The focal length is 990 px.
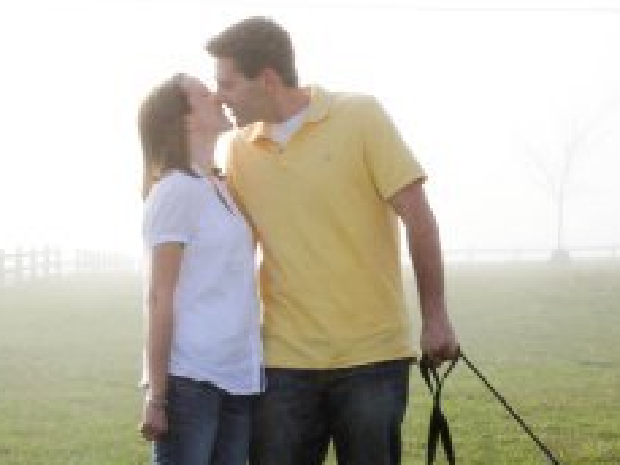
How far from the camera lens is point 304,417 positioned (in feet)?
12.5

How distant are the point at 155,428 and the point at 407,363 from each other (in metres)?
1.01

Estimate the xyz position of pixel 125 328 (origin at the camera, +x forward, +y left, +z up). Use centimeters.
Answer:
(1819, 339, -178)

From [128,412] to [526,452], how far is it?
169 inches

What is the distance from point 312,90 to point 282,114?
15 cm

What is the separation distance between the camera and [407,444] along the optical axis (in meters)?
8.79

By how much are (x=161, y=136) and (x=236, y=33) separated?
503mm

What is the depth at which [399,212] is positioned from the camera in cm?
380

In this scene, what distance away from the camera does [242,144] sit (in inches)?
158

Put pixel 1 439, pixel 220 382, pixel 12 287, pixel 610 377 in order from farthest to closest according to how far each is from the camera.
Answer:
pixel 12 287, pixel 610 377, pixel 1 439, pixel 220 382

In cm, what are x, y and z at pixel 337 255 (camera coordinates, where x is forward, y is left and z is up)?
(379, -10, -9)

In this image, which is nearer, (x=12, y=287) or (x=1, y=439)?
(x=1, y=439)

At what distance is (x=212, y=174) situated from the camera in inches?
150

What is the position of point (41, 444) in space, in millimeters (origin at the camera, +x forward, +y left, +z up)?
(8673, 2359, -1874)

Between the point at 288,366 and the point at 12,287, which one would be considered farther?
the point at 12,287

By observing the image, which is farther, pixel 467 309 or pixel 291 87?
pixel 467 309

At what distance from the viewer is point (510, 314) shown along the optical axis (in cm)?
2156

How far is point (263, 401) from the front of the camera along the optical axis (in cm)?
383

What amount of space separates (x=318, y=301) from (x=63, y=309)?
60.0ft

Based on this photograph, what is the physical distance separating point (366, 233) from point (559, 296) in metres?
22.5

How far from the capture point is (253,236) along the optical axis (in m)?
3.86

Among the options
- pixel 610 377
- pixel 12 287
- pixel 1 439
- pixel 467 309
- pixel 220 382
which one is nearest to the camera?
pixel 220 382

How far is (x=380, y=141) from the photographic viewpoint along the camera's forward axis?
3.79 meters
